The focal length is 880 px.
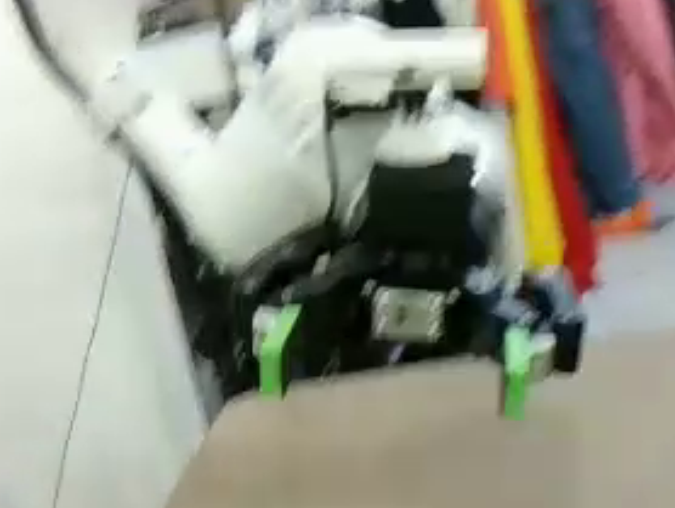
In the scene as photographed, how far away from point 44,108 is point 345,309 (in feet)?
5.102

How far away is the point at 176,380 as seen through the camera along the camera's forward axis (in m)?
2.005

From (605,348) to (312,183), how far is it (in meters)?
0.415

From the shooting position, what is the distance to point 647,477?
539 millimetres

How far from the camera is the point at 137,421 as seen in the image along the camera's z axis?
190.8 cm

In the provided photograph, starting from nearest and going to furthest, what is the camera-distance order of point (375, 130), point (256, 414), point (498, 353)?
point (498, 353) < point (375, 130) < point (256, 414)

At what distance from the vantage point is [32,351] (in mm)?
1784

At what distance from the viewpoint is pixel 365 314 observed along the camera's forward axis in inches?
15.79

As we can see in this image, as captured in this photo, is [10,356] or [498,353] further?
[10,356]

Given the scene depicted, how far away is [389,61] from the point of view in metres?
0.403

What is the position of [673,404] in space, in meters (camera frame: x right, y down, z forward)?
(0.258, 0.113, 0.638)

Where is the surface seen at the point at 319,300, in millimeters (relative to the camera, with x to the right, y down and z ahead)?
(-8, 19, 371)

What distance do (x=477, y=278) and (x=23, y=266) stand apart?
5.122 ft

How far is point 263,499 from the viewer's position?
63.3cm

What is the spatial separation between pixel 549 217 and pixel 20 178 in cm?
108.1

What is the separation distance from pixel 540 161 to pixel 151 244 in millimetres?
867

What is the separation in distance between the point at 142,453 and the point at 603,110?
4.038 feet

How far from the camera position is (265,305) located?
14.40 inches

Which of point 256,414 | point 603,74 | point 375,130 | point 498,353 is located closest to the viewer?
point 498,353

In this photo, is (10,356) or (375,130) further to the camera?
(10,356)

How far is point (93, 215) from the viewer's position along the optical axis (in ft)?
6.044

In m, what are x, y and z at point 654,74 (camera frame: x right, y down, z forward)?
(0.666, -0.402, 1.792)
